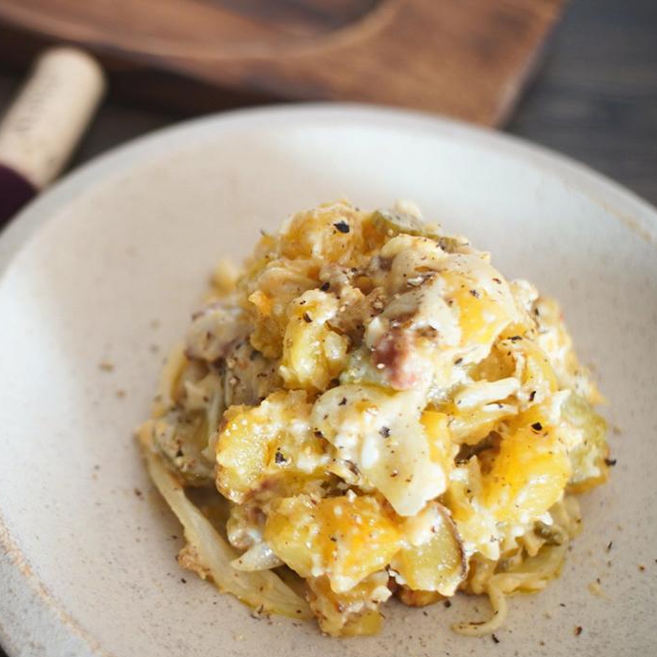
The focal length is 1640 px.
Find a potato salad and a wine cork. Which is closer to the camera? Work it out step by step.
Potato salad: pixel (372, 425), depth ≈ 28.7 cm
Wine cork: pixel (39, 131), depth ≈ 41.3 cm
Compare the depths: 28.7 < 41.3
Closer to the camera: potato salad
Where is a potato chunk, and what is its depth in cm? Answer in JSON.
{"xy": [333, 537], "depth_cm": 28.9}
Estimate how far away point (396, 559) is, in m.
0.296
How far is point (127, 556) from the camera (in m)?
0.307
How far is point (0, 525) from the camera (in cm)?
29.1
